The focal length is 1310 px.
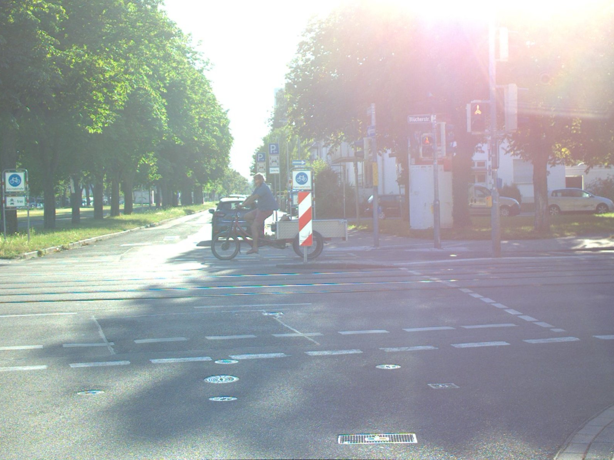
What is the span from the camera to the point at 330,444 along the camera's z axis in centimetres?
805

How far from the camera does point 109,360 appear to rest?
11.9 meters

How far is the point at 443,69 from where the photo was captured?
37.7 metres

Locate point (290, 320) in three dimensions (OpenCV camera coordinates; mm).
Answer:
(-186, 1015, 14871)

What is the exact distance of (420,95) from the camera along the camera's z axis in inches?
1457

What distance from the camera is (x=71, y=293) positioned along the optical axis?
19.1 metres

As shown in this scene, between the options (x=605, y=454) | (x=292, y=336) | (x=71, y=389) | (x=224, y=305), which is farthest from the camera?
(x=224, y=305)

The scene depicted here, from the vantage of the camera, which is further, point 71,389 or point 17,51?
point 17,51

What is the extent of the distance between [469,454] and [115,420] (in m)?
2.57

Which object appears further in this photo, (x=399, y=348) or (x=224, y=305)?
(x=224, y=305)

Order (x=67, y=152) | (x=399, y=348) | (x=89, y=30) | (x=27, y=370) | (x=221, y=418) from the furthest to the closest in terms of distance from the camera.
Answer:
1. (x=67, y=152)
2. (x=89, y=30)
3. (x=399, y=348)
4. (x=27, y=370)
5. (x=221, y=418)

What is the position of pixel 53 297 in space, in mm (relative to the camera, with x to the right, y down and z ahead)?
(-3531, 939, 18333)

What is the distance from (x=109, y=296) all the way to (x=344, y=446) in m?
10.6

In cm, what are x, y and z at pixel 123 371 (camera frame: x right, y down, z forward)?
(-157, 121, 1125)

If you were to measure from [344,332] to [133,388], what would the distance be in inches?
153

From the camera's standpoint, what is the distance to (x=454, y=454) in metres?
7.77

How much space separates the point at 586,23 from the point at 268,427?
2479cm

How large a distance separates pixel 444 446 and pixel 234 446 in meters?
1.29

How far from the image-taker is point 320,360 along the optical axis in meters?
11.8

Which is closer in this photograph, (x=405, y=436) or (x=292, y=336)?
(x=405, y=436)

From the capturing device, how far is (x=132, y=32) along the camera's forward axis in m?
47.7

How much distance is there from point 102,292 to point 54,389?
8.58 m

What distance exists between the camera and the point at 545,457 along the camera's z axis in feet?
25.4
